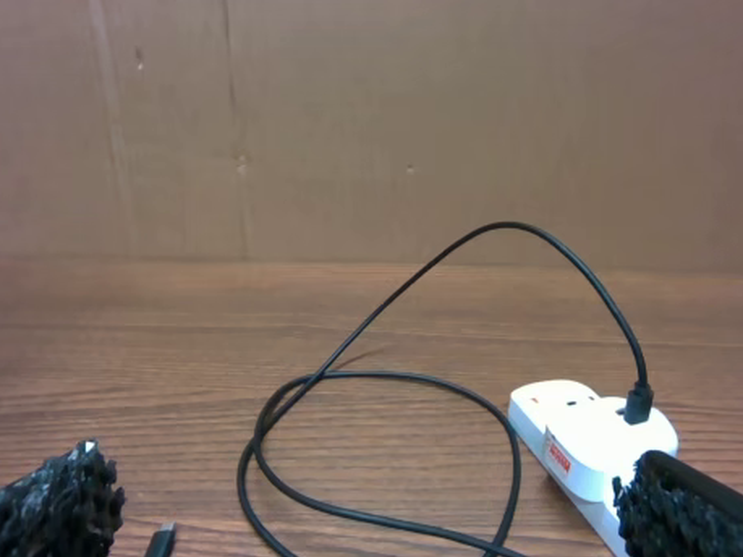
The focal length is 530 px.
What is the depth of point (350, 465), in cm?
34.0
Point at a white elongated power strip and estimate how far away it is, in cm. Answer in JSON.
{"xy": [586, 446], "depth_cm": 28.4}
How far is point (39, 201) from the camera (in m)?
0.621
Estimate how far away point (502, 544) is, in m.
0.289
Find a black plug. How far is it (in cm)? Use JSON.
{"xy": [640, 395], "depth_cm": 28.6}
